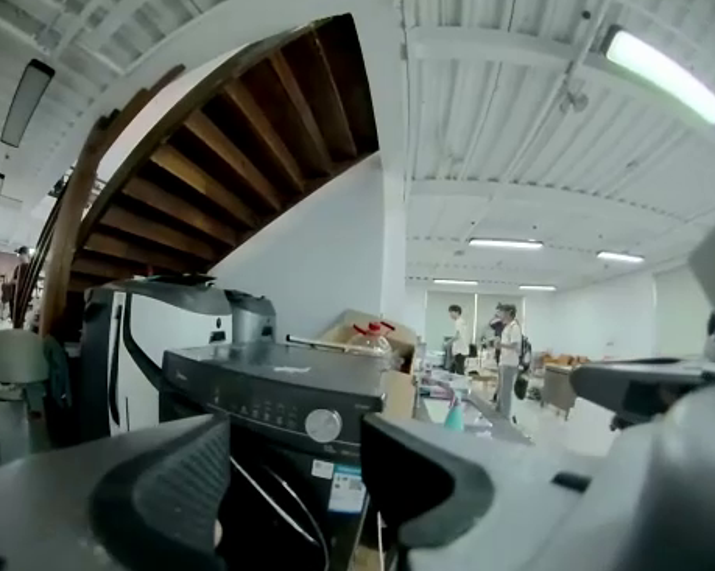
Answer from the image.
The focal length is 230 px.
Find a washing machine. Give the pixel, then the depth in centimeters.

(273, 425), 39 cm

